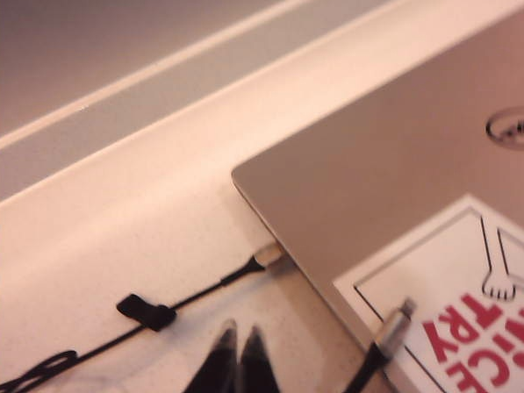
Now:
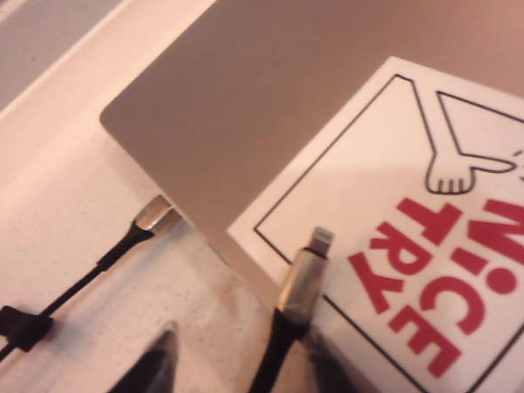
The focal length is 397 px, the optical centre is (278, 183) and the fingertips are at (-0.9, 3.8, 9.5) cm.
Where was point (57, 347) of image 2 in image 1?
[172, 335]
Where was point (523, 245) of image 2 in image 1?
out of view
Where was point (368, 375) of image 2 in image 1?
out of view
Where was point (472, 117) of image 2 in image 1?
[519, 253]
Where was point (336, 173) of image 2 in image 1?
[419, 264]
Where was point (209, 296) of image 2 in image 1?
[301, 325]
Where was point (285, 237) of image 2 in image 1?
[378, 298]
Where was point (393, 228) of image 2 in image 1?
[455, 311]
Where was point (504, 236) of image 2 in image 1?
out of view
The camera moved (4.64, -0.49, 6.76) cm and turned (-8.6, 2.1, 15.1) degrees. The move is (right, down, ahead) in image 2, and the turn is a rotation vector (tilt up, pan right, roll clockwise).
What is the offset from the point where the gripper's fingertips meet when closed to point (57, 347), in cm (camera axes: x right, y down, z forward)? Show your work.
In image 1: (172, 335)
Lens distortion: small
Corrected for the turn = (172, 335) rotated by (8.6, -2.1, -15.1) degrees = (196, 294)
Disparity in x = 196 - 57 = 139 px
Pixels from centre = 196 - 278 = -82 px
Depth = (focal length * move right - pixels from centre * move ahead) / disparity = (397 * 4.64 - (-82) * 6.76) / 139 = (1842.08 - (-554.32)) / 139 = 2396.4 / 139 = 17.2 cm
Right of the camera = (x - centre x) * depth / focal length = (57 - 278) * 17.2 / 397 = -9.6 cm
Down from the camera = (y - centre y) * depth / focal length = (347 - 183) * 17.2 / 397 = 7.1 cm
From the fingertips = (right, down, depth) - fingertips = (-9.6, 7.1, 17.2) - (-0.9, 3.8, 9.5) = (-8.7, 3.3, 7.7) cm
If I closed now, would that point be between the fingertips? no
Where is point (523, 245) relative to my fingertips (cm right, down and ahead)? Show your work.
In image 1: out of view, so can't triangulate
Estimated depth ≈ 9.9 cm
Right of the camera = (x - centre x) * depth / focal length = (523 - 278) * 9.9 / 397 = 6.1 cm
Down from the camera = (y - centre y) * depth / focal length = (245 - 183) * 9.9 / 397 = 1.5 cm
From the fingertips = (right, down, depth) - fingertips = (6.1, 1.5, 9.9) - (-0.9, 3.8, 9.5) = (7.0, -2.3, 0.4) cm
If I closed now, would that point be between the fingertips? no
